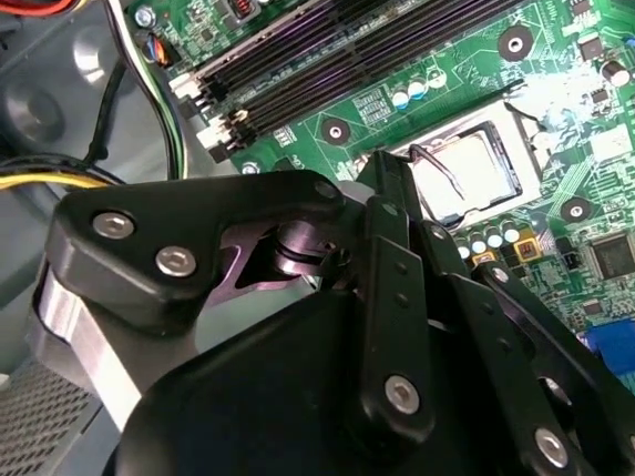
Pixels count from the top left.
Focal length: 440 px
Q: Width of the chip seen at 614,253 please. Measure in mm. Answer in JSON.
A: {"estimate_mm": 17}
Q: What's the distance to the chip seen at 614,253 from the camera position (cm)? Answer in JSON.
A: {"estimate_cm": 18.9}
